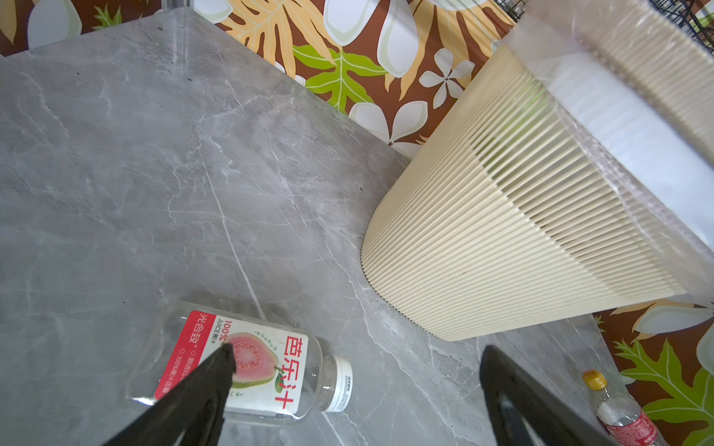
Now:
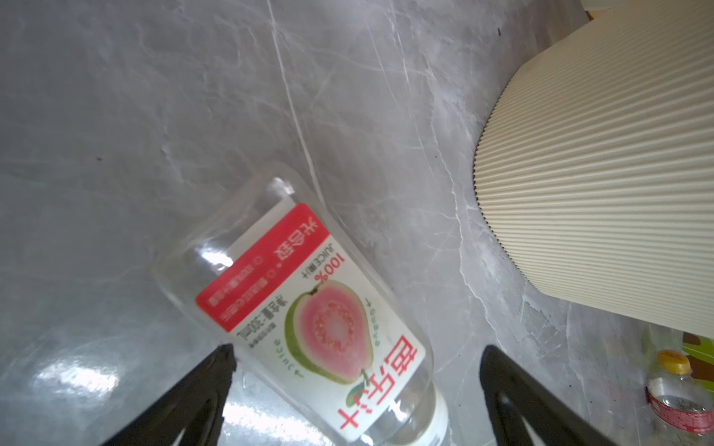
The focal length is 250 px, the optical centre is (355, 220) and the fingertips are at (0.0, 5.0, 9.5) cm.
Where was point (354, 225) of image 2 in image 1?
[281, 314]
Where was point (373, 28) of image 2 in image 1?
[281, 205]
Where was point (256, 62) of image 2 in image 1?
[213, 236]
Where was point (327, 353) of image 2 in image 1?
[248, 371]
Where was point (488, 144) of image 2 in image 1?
[365, 248]
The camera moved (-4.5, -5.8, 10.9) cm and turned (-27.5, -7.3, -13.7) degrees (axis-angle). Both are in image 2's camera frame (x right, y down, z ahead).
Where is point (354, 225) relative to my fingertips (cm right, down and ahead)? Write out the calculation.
Match in image 1: (281, 314)
Lens distortion: small, but non-square pixels can throw off triangulation
Depth ≈ 16.3 cm
Right of the camera = (x - centre x) * depth / focal length = (354 - 355) * 16.3 / 250 = -0.1 cm
Down from the camera = (y - centre y) * depth / focal length = (225 - 220) * 16.3 / 250 = 0.3 cm
Offset = (right, down, depth) - fingertips = (-0.1, 0.3, 16.3) - (0.0, 5.0, 9.5) = (-0.1, -4.7, 6.8) cm
Between the fingers? no
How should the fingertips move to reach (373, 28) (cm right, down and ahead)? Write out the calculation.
Match in image 1: (281, 205)
Lens distortion: small
Without the rotation = (281, 205) rotated by (27.5, 7.3, 13.7) degrees = (327, 57)
Parallax in x = 327 - 373 = -46 px
Pixels from centre = 327 - 355 = -28 px
Depth = (focal length * move right - pixels from centre * move ahead) / parallax = (250 * (-4.5) - (-28) * 10.9) / (-46) = (-1125 - (-305.2)) / (-46) = -819.8 / (-46) = 17.8 cm
Right of the camera ≈ 1.3 cm
Down from the camera ≈ -12.9 cm
Offset = (right, down, depth) - fingertips = (1.3, -12.9, 17.8) - (0.0, 5.0, 9.5) = (1.3, -17.9, 8.3) cm
Between the fingers? no
